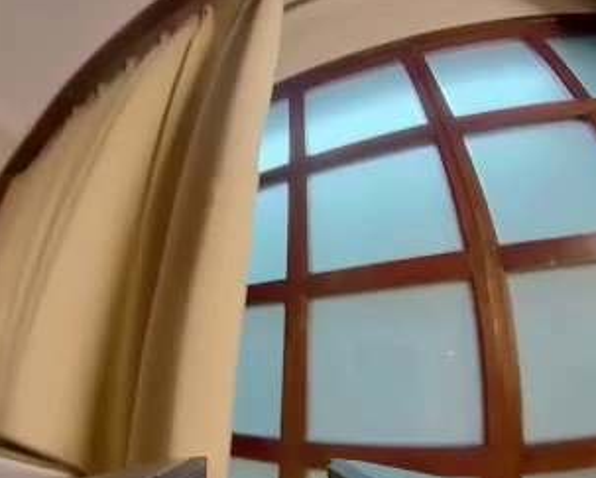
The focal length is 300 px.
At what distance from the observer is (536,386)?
294 mm

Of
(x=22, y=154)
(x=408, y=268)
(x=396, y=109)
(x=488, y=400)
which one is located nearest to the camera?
(x=488, y=400)

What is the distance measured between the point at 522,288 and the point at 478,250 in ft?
0.26

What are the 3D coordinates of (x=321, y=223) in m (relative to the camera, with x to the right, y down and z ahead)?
(0.042, -0.029, 0.539)

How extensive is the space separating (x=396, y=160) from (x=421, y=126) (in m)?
0.09

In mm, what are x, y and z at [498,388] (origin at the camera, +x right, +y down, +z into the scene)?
(262, 176, 310)

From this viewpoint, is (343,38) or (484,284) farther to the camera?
(343,38)

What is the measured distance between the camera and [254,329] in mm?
492

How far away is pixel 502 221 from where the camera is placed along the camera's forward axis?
0.41m

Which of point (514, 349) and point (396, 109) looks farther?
point (396, 109)

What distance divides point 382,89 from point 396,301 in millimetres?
477

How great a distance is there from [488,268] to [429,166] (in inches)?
8.09

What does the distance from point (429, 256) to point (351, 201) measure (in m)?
0.17

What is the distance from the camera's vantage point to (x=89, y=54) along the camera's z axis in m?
0.83

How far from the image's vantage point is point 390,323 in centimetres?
40.8

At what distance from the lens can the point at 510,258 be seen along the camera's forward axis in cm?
38.1

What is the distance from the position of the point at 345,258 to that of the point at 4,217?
128.2cm

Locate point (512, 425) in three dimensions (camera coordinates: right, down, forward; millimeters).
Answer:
(277, 215, 281)

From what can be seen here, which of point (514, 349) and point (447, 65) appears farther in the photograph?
point (447, 65)

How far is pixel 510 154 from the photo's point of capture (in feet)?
1.49

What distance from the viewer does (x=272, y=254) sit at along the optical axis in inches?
21.69

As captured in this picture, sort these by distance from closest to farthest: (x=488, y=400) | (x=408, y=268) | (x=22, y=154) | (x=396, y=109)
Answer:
1. (x=488, y=400)
2. (x=408, y=268)
3. (x=396, y=109)
4. (x=22, y=154)

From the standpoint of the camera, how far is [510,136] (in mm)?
469
